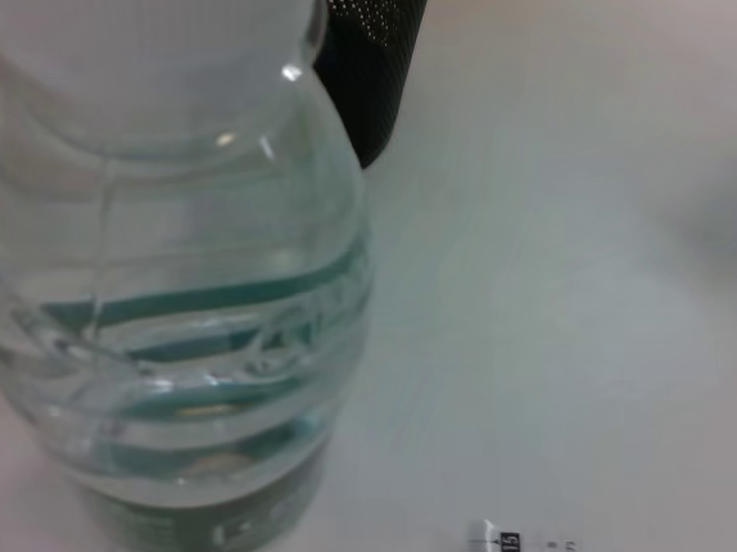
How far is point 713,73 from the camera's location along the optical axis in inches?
12.72

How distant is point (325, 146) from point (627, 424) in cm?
12.9

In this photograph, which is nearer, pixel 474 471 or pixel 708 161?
pixel 474 471

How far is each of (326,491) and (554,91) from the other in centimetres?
18.0

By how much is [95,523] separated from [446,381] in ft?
0.344

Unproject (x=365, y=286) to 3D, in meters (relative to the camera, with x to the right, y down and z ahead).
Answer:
(-0.001, 0.003, 0.247)

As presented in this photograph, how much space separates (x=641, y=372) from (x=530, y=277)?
0.046 meters

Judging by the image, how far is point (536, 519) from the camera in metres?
0.221

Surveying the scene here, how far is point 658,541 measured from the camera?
22.3 cm

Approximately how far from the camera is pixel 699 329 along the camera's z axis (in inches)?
10.24

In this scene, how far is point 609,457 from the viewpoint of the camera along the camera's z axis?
23.3 cm

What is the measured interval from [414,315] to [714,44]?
191 mm

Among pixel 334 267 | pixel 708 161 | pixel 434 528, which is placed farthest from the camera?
pixel 708 161

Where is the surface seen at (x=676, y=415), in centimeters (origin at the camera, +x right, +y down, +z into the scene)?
(9.5, 4.3, 24.3)

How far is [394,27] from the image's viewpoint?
0.748ft

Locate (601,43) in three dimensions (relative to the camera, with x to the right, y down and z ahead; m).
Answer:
(0.096, -0.096, 0.323)

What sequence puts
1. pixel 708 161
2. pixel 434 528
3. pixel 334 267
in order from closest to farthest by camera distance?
1. pixel 434 528
2. pixel 334 267
3. pixel 708 161

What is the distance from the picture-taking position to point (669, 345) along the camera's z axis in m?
0.255

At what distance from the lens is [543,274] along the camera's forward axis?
0.861ft

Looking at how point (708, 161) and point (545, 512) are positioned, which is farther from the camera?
point (708, 161)

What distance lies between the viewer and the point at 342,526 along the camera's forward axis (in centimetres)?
21.2

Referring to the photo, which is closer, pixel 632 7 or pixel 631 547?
pixel 631 547

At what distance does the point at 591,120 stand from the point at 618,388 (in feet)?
0.363
